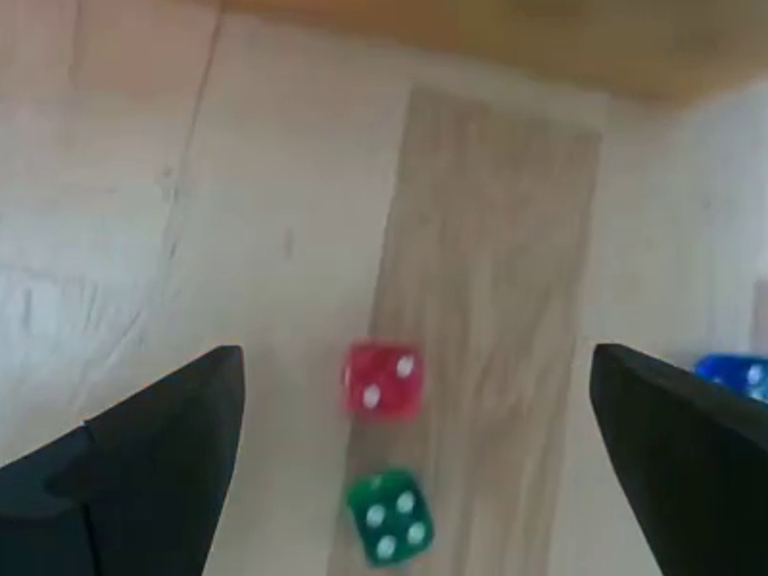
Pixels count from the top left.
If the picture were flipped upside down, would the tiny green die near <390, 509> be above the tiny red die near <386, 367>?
yes
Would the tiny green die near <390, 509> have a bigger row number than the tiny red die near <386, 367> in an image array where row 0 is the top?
yes
